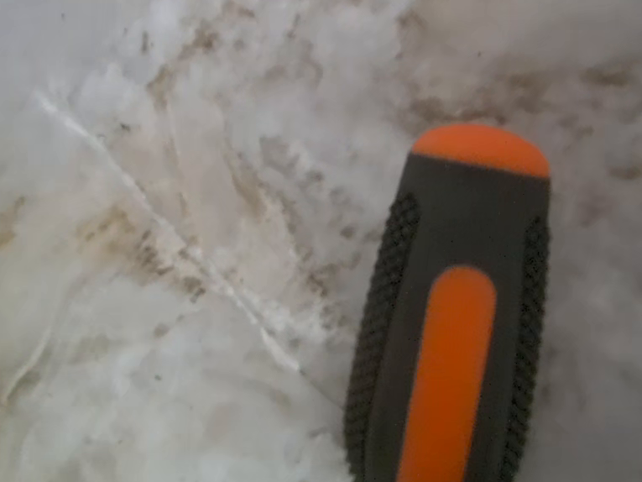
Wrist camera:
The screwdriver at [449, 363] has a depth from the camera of 0.077 metres.
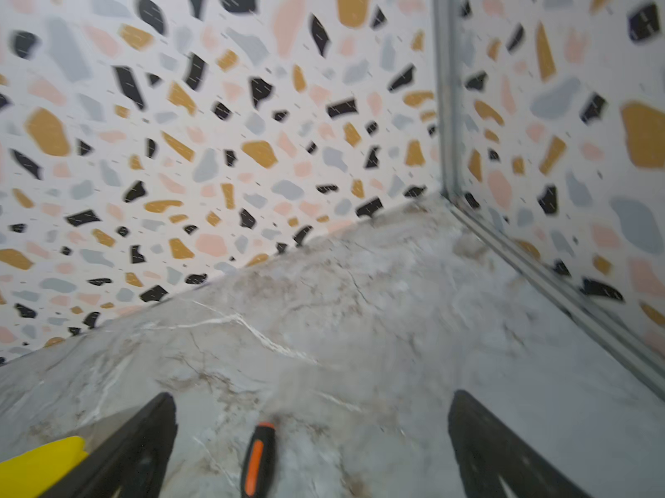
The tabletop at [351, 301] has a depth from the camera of 0.425 metres.
